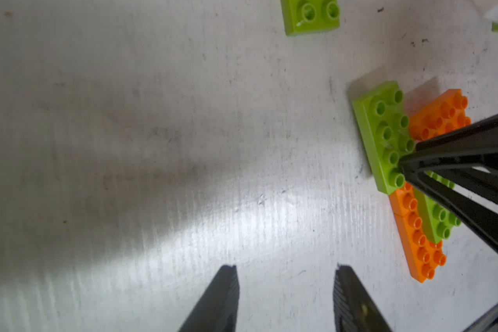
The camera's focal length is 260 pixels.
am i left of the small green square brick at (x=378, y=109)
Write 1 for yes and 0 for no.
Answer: 1
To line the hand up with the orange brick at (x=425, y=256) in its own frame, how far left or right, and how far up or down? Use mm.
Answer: Move 108 mm right and 86 mm down.
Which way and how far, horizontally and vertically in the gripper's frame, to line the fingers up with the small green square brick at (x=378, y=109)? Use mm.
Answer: You'd move 57 mm right and 25 mm up.
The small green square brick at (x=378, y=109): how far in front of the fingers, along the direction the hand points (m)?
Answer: Close to 0.089 m.
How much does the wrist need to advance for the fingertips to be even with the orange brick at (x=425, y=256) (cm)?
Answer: Close to 7.8 cm.
